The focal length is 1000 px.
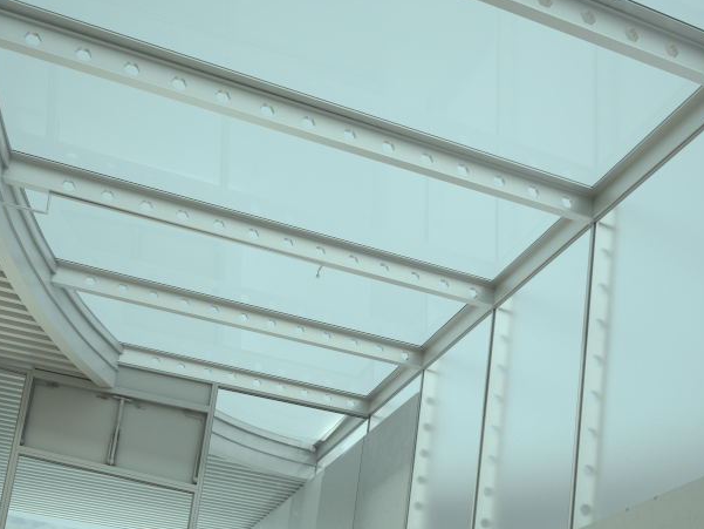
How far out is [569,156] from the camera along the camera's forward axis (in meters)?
8.01

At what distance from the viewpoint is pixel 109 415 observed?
11.6 m

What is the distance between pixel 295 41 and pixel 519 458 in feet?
11.4

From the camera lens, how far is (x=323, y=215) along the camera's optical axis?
9.05 meters

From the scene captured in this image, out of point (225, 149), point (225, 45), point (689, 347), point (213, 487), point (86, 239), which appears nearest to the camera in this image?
point (689, 347)

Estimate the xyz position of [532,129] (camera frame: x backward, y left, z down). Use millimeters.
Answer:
(-7785, -1298, -914)

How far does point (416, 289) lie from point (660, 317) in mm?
3085

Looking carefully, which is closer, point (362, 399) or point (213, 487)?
point (213, 487)

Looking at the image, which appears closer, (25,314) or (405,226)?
(405,226)

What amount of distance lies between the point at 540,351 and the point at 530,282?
2.80 ft

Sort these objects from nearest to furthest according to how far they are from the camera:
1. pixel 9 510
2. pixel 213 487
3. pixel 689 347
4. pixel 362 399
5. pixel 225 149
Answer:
pixel 689 347
pixel 225 149
pixel 9 510
pixel 213 487
pixel 362 399

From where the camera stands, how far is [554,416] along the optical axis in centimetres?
786

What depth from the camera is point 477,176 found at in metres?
8.08

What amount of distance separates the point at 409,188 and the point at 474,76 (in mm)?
1402

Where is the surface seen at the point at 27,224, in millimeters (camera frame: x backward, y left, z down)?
(-9471, 2810, -284)

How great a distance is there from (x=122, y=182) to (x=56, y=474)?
379cm

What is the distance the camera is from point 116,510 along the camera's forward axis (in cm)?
1104

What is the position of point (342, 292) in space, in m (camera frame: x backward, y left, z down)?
(-10.27, 0.09, 0.27)

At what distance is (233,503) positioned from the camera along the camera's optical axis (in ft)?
37.8

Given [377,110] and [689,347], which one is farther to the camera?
[377,110]

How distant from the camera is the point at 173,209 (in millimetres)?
9028

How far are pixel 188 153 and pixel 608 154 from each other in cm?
319

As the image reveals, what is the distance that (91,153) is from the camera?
28.2ft
